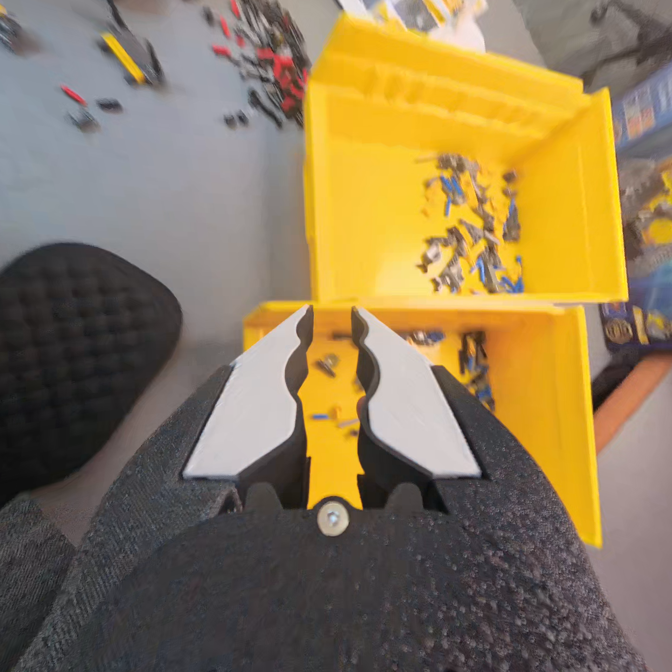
does point [130, 220] exceed 20 centimeters in distance from the camera
Yes

Report the depth value at point [95, 186]. Give it in cm. Roughly is fine.
24

Would you say point [366, 41] sits under 10 centimeters away from the camera?
No

Please report the distance between the lens and point [296, 191]. Give it in cm. Roughly is fine.
29

Looking at this photo, what's the depth of point [646, 83], in cm? Roughly is fine.
32

depth of point [206, 287]
Give it in cm. Roughly is fine.
26

